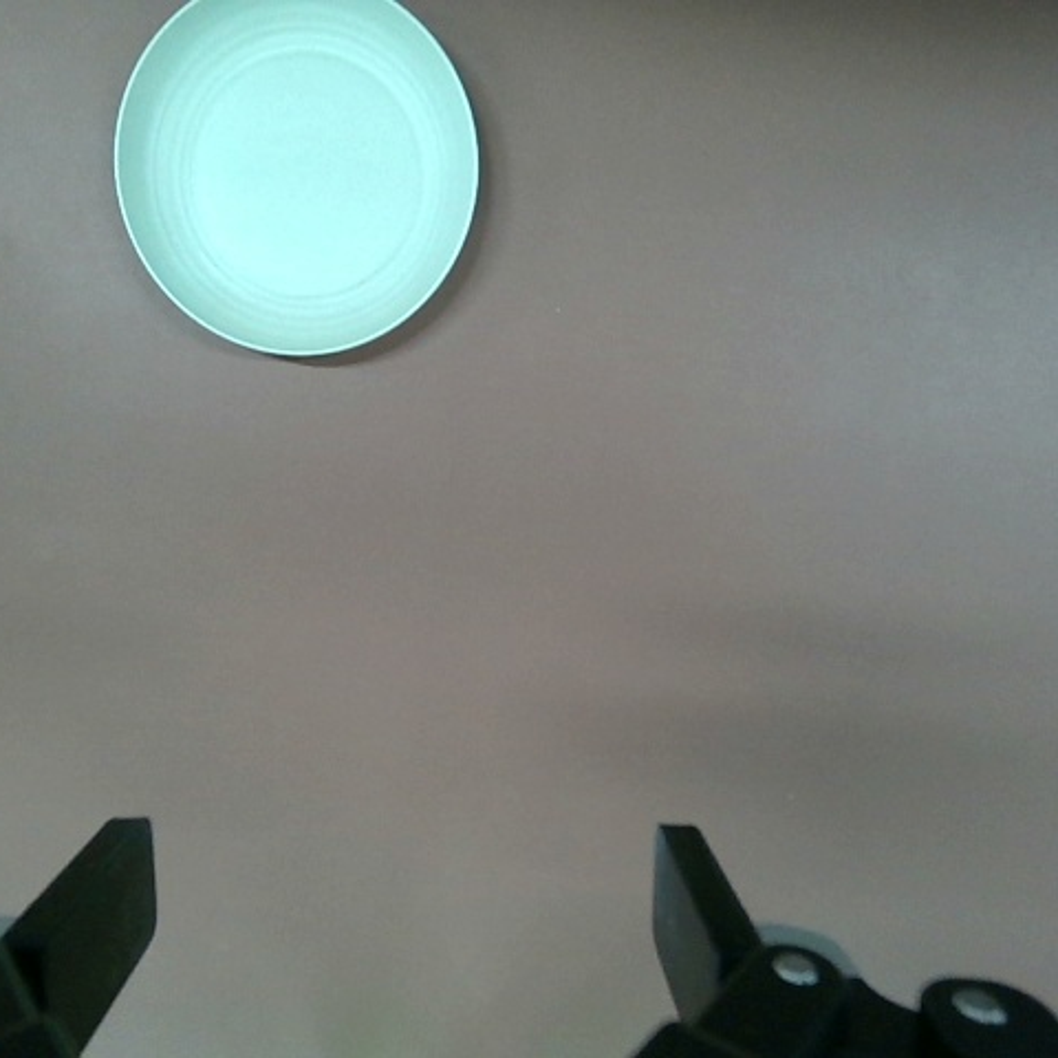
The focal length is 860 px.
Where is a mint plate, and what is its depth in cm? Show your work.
Location: (298, 173)
Edge pixels: (115, 179), (479, 179)
Size in the image = 479 - 115 = 364 px
Real size ~ 22.9 cm
Distance from the camera = focal length * real size / size in the image = 860 * 22.9 / 364 = 54.1 cm
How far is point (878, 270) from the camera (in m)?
0.55
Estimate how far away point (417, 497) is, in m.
0.58
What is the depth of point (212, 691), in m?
0.61
